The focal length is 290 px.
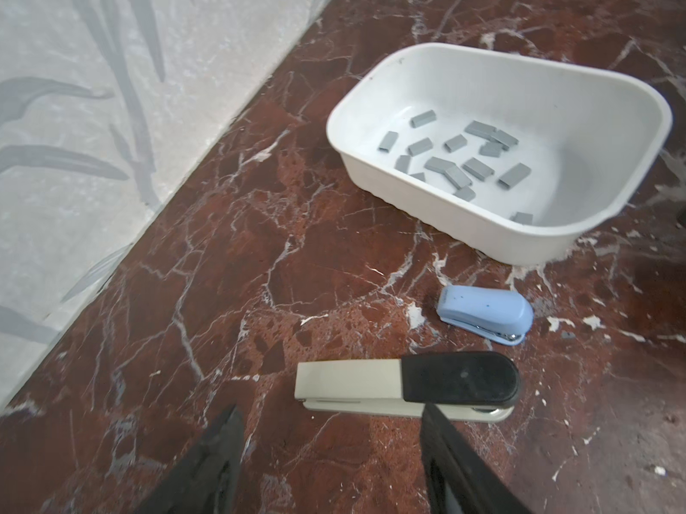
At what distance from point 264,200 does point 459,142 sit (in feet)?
0.766

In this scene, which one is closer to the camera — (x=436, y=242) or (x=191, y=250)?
(x=436, y=242)

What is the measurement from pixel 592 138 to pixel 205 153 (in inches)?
18.82

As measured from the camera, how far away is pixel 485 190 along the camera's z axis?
28.6 cm

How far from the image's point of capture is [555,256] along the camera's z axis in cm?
22.7

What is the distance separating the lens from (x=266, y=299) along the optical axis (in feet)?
0.958

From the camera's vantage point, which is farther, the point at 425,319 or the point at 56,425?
the point at 56,425

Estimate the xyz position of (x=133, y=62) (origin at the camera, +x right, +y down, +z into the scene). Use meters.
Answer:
(-0.271, -0.235, 0.360)

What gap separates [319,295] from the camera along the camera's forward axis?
0.280 meters

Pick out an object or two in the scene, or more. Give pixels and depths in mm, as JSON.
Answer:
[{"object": "pale blue mini stapler", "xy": [484, 312], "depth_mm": 206}, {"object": "longer black-and-beige stapler", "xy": [411, 382], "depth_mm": 180}, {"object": "white plastic tub", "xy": [478, 236], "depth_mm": 240}]

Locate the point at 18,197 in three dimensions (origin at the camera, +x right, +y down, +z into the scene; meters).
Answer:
(-0.357, -0.061, 0.302)

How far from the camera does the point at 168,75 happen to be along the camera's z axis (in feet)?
1.309

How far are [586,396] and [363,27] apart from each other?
56.5 centimetres

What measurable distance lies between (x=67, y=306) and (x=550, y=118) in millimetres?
595

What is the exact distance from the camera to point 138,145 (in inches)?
15.31

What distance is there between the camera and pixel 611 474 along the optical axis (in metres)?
0.179

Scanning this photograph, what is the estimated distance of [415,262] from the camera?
0.896ft
